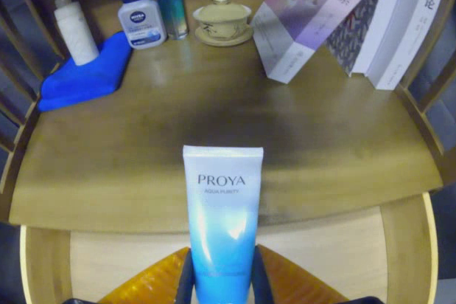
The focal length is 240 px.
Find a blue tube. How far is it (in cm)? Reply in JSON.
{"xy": [224, 220], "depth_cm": 11.7}
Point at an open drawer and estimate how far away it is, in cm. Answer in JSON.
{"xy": [337, 257], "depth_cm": 26.3}
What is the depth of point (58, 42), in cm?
29.8
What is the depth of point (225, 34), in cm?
28.9
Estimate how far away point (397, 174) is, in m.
0.200
